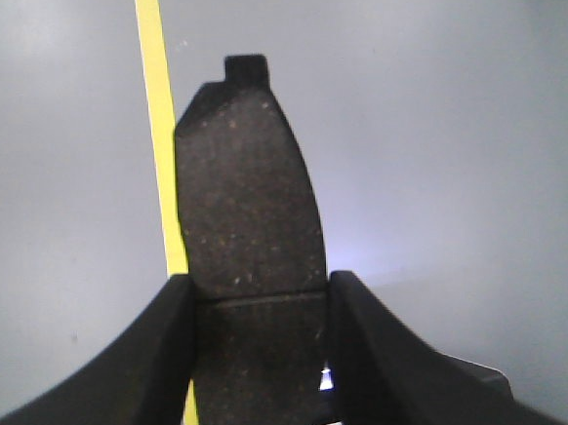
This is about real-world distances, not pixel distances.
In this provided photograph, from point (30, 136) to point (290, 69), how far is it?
0.628m

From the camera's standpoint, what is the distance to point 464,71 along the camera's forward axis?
4.091 feet

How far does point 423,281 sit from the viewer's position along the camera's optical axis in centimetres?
111.0

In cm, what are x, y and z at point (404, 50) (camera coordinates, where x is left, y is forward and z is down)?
(-31.0, 123.5, -41.9)

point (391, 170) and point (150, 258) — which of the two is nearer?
point (150, 258)

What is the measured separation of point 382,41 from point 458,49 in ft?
0.669

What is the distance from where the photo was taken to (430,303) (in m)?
1.102

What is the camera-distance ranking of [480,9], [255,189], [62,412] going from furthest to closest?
[480,9] > [255,189] > [62,412]

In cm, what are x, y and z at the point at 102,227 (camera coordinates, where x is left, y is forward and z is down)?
(39.5, 103.6, 3.3)

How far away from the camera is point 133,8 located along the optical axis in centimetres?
115.0

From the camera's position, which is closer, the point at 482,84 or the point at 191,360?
the point at 191,360

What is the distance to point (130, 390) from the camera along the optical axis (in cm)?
7.8

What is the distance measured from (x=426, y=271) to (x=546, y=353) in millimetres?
308

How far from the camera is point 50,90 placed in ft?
3.557

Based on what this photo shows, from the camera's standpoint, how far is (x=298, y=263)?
0.388ft

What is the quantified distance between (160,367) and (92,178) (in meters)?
1.050

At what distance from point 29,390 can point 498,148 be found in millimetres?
1177

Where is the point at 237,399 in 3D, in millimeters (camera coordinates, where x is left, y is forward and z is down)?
(12, 122, 46)

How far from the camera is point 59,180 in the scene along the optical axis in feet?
3.430

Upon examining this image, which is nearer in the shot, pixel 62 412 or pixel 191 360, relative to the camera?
pixel 62 412

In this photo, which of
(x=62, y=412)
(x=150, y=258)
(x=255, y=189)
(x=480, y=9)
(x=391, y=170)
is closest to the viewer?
(x=62, y=412)

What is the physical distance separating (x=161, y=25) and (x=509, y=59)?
902mm

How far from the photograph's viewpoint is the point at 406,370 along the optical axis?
3.25 inches
